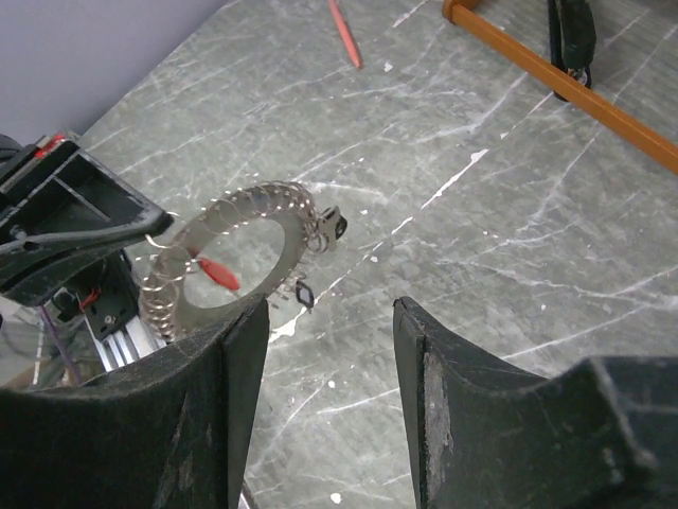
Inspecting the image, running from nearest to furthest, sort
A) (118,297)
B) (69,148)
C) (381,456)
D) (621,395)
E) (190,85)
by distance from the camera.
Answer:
(621,395), (69,148), (381,456), (118,297), (190,85)

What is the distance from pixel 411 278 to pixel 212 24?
0.542 metres

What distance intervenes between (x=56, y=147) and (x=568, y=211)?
0.437m

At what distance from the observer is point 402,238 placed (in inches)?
18.31

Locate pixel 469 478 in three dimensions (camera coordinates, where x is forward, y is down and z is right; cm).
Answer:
(6.5, 3.6, 1.9)

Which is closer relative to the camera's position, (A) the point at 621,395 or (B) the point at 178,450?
(A) the point at 621,395

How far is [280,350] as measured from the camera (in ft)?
1.538

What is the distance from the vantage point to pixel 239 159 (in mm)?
570

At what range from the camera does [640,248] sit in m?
0.390

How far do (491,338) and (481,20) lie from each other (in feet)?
1.206

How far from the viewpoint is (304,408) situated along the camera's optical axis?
44.0cm

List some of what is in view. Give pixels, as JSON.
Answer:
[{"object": "keyring", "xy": [307, 235]}]

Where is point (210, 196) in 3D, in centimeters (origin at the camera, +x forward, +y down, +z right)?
(56.6, -7.5, -18.6)

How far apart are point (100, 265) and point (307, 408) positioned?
0.347m

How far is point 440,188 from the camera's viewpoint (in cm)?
46.9

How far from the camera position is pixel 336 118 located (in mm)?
542

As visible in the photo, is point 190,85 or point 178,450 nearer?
point 178,450

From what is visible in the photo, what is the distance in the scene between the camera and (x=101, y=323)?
1.779 ft
